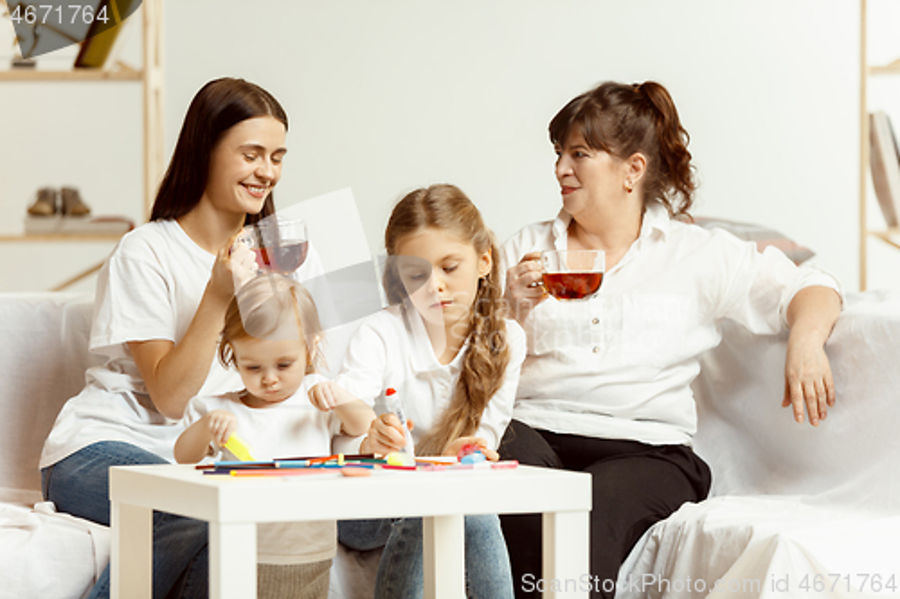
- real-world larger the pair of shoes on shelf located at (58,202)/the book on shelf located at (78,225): book on shelf
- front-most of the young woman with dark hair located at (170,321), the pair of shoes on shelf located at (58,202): young woman with dark hair
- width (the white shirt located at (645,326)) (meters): 0.54
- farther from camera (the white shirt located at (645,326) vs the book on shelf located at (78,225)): book on shelf
